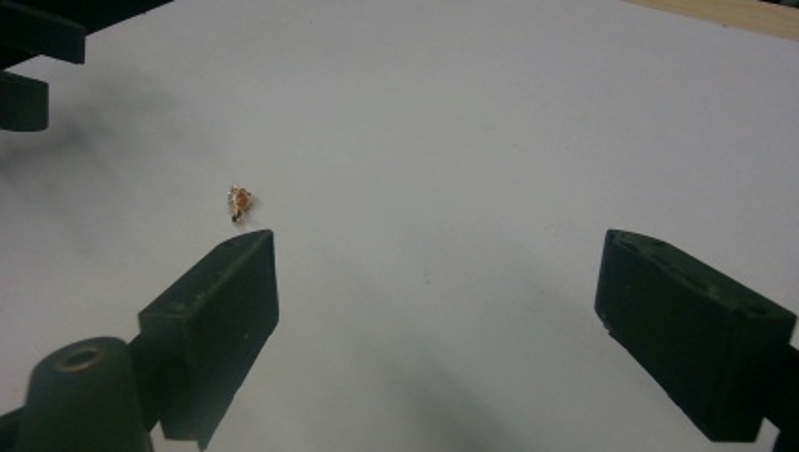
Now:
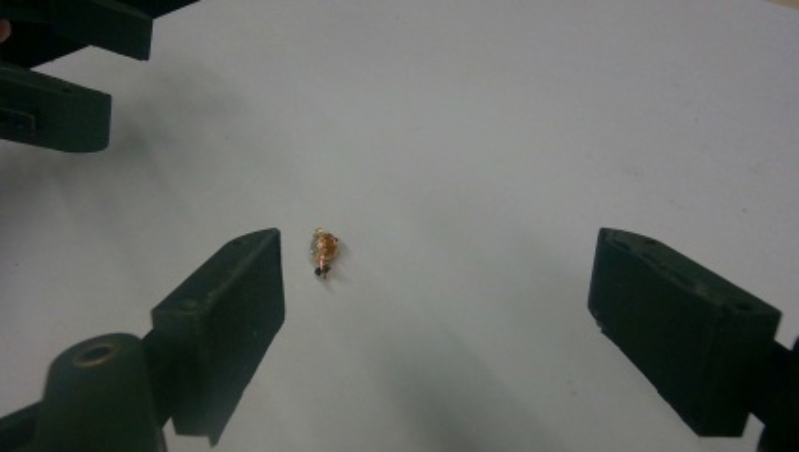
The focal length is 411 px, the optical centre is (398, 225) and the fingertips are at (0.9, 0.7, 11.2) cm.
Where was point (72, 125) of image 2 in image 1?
[16, 105]
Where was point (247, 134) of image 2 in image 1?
[179, 124]
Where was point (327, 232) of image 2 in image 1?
[241, 187]
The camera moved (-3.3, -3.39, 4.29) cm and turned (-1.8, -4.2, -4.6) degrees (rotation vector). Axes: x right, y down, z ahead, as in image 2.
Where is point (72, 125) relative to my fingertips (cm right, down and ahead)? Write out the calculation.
Same point in image 1: (16, 105)
Lens distortion: small
With the camera's turn undone = (16, 105) rotated by (1.8, 4.2, 4.6) degrees = (76, 71)
Disparity in y = 71 - 125 = -54 px
Pixels from centre = 71 - 225 = -154 px
Depth = (focal length * move down - pixels from centre * move ahead) / disparity = (411 * (-3.39) - (-154) * 4.29) / (-54) = (-1393.29 - (-660.66)) / (-54) = -732.63 / (-54) = 13.6 cm
Right of the camera = (x - centre x) * depth / focal length = (72 - 398) * 13.6 / 411 = -10.8 cm
Down from the camera = (y - centre y) * depth / focal length = (125 - 225) * 13.6 / 411 = -3.3 cm
Offset = (right, down, depth) - fingertips = (-10.8, -3.3, 13.6) - (0.9, 0.7, 11.2) = (-11.7, -4.0, 2.4) cm
Between the fingers? no
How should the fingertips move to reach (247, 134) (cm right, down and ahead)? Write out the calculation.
Same point in image 1: (179, 124)
Lens distortion: small
With the camera's turn undone = (179, 124) rotated by (1.8, 4.2, 4.6) degrees = (224, 98)
Disparity in y = 98 - 134 = -36 px
Pixels from centre = 98 - 225 = -127 px
Depth = (focal length * move down - pixels from centre * move ahead) / disparity = (411 * (-3.39) - (-127) * 4.29) / (-36) = (-1393.29 - (-544.83)) / (-36) = -848.46 / (-36) = 23.6 cm
Right of the camera = (x - centre x) * depth / focal length = (247 - 398) * 23.6 / 411 = -8.7 cm
Down from the camera = (y - centre y) * depth / focal length = (134 - 225) * 23.6 / 411 = -5.2 cm
Offset = (right, down, depth) - fingertips = (-8.7, -5.2, 23.6) - (0.9, 0.7, 11.2) = (-9.6, -5.9, 12.4) cm
Between the fingers? no
